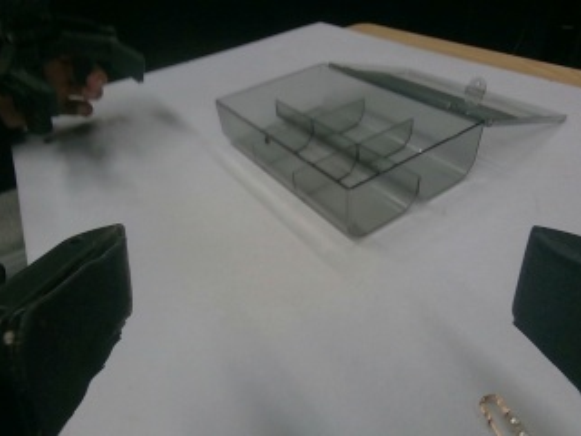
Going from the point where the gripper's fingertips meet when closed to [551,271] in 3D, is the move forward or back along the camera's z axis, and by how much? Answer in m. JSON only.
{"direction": "back", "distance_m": 0.032}

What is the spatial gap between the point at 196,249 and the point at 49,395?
0.208m

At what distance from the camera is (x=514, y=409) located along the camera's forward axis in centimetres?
17.1

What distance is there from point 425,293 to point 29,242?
28.1cm

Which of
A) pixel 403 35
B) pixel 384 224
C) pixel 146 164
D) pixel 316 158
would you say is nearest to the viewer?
pixel 384 224

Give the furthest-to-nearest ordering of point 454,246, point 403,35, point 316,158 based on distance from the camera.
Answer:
point 403,35
point 316,158
point 454,246

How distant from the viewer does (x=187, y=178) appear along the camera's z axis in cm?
33.4

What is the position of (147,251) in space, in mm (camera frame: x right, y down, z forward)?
(-99, 23, 270)

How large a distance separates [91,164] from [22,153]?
9.8cm

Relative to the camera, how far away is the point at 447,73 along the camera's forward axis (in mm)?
449

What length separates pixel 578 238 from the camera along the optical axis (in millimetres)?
81

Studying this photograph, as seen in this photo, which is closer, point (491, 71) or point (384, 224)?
point (384, 224)

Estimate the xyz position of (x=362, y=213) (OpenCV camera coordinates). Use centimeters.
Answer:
(4.4, -0.3, 24.5)

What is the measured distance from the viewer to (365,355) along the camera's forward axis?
7.73 inches

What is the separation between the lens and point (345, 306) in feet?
0.723

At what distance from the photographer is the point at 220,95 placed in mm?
464

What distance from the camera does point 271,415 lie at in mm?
178

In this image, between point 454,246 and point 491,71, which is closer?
point 454,246

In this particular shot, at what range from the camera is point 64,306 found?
2.51 inches

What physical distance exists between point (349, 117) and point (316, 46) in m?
0.255

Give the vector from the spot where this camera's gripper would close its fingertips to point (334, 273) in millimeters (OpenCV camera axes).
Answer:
(21, 25, 126)

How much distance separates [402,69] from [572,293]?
0.445 metres

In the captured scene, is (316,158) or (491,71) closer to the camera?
(316,158)

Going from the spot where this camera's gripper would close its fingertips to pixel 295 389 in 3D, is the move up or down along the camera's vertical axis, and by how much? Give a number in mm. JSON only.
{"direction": "down", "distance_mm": 73}

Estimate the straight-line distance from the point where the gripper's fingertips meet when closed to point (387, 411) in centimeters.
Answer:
10.6

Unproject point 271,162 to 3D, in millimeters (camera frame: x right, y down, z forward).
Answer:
(-15, -43, 305)

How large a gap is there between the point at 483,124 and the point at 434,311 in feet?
0.461
